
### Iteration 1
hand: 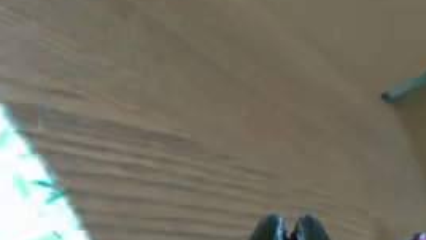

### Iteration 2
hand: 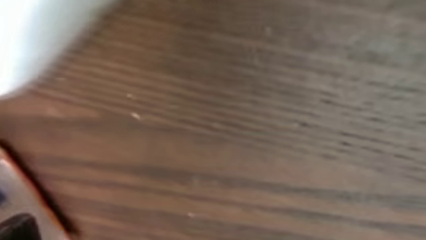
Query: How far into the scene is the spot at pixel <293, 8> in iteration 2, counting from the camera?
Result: The spot at pixel <293, 8> in iteration 2 appears at a camera distance of 11.2 centimeters.

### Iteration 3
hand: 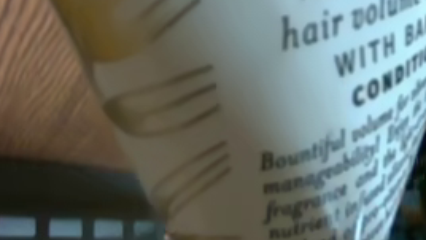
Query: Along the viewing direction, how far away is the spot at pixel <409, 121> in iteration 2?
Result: Relative to the camera, the spot at pixel <409, 121> in iteration 2 sits at a depth of 11.7 centimeters.

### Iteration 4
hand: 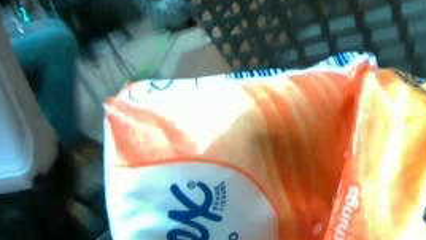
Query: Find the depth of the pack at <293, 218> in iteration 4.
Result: The depth of the pack at <293, 218> in iteration 4 is 8.4 centimeters.
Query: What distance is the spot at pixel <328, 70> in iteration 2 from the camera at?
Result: The spot at pixel <328, 70> in iteration 2 sits 11.8 centimeters from the camera.
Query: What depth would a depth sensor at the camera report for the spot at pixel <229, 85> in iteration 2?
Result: Relative to the camera, the spot at pixel <229, 85> in iteration 2 sits at a depth of 13.5 centimeters.
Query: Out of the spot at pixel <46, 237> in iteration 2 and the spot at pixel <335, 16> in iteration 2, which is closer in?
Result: Of the two, the spot at pixel <46, 237> in iteration 2 and the spot at pixel <335, 16> in iteration 2, the one nearest the camera is the spot at pixel <335, 16> in iteration 2.
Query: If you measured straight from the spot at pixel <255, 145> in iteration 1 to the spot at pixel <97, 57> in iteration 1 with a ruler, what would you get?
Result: A straight line from the spot at pixel <255, 145> in iteration 1 to the spot at pixel <97, 57> in iteration 1 would be 16.0 centimeters long.
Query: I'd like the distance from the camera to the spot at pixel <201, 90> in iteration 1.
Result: From the lens, the spot at pixel <201, 90> in iteration 1 is about 40.9 centimeters away.
